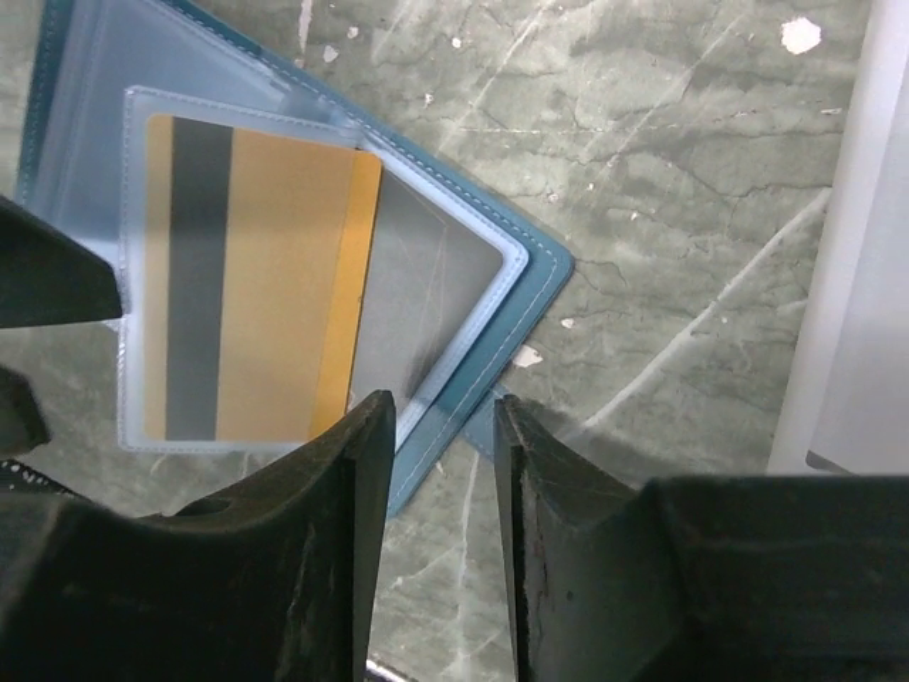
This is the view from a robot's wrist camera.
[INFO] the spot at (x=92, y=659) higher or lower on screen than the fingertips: lower
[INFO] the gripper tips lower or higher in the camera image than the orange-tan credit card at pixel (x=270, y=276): lower
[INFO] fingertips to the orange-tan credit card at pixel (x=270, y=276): 5.8 cm
